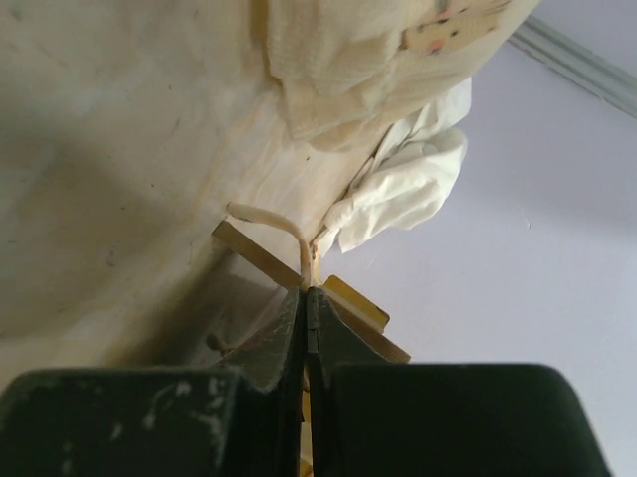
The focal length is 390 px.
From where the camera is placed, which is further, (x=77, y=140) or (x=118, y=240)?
(x=118, y=240)

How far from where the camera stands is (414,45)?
9.7 cm

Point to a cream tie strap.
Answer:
[290,231]

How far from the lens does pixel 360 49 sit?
3.50 inches

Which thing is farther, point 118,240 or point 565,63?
point 565,63

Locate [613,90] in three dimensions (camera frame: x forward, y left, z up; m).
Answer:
(0.617, -0.472, 0.242)

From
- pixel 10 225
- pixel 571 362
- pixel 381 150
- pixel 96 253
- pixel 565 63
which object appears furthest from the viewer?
pixel 565 63

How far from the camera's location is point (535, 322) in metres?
0.576

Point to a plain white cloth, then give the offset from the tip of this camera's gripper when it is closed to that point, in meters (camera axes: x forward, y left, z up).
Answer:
[398,189], offset (0.345, -0.105, 0.087)

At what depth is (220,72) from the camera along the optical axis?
11.0cm

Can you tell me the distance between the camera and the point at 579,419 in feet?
0.105

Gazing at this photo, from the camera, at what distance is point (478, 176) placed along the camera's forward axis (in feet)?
2.021

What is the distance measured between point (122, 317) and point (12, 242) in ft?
0.259

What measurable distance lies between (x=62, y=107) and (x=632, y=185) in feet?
2.507

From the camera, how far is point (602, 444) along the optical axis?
0.546 meters

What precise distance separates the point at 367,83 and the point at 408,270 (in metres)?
0.506

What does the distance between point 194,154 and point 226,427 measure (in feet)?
0.360

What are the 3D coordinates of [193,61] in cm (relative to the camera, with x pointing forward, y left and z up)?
(9.7, 3.1, 4.5)

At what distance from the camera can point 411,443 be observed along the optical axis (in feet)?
0.099
